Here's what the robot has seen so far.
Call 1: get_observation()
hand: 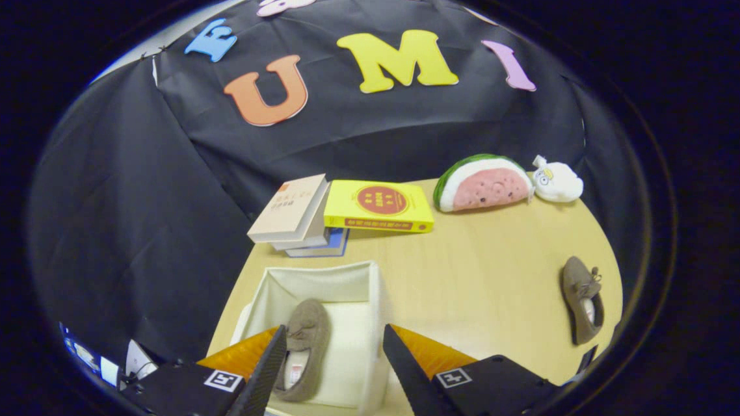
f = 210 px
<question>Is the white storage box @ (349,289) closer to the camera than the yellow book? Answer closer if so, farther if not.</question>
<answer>closer</answer>
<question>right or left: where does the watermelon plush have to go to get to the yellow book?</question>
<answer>left</answer>
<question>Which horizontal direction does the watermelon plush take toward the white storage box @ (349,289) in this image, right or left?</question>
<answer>left</answer>
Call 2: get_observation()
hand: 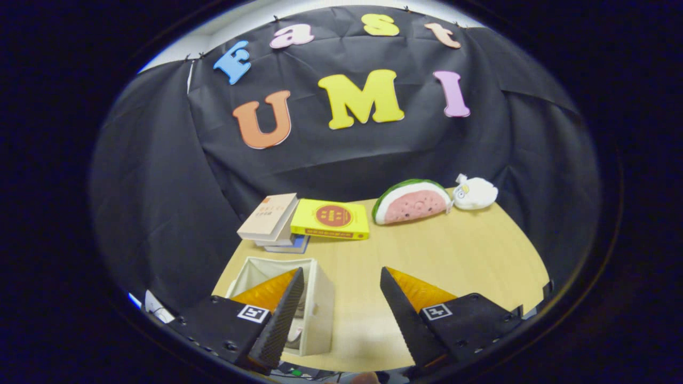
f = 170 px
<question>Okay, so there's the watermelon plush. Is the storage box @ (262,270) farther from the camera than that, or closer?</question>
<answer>closer</answer>
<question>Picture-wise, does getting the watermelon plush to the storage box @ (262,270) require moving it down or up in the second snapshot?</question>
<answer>down</answer>
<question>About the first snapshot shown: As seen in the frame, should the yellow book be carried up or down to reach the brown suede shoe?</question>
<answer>down</answer>
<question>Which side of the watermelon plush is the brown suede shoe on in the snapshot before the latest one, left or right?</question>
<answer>left</answer>
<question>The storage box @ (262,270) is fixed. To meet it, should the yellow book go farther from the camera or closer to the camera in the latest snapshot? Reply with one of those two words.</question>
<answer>closer</answer>
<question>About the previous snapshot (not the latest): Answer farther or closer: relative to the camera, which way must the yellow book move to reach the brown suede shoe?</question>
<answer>closer</answer>
